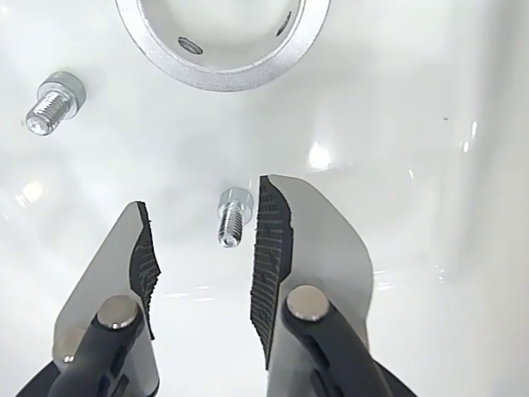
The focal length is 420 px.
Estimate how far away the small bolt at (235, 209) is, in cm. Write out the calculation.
True size ≈ 2.2 cm
Edge pixels: (235, 186), (235, 247)
Size in pixels = 247 - 186 = 61 px
Distance = focal length · true size / size in pixels = 420 · 2.2 / 61 = 15.1 cm
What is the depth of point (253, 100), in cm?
12.3
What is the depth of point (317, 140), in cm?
13.0
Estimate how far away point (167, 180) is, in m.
0.147
